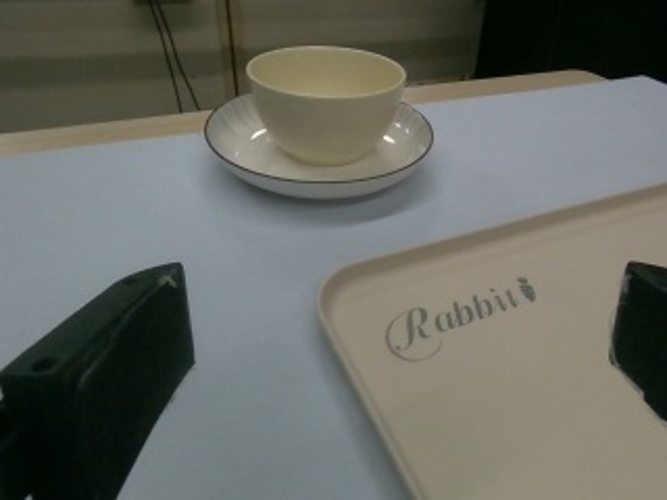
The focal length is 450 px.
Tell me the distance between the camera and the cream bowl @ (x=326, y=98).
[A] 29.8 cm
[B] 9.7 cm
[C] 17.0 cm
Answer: [A] 29.8 cm
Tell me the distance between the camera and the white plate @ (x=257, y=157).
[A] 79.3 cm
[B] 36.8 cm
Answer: [B] 36.8 cm
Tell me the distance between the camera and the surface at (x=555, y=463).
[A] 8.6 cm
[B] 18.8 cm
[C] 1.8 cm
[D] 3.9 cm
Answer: [B] 18.8 cm
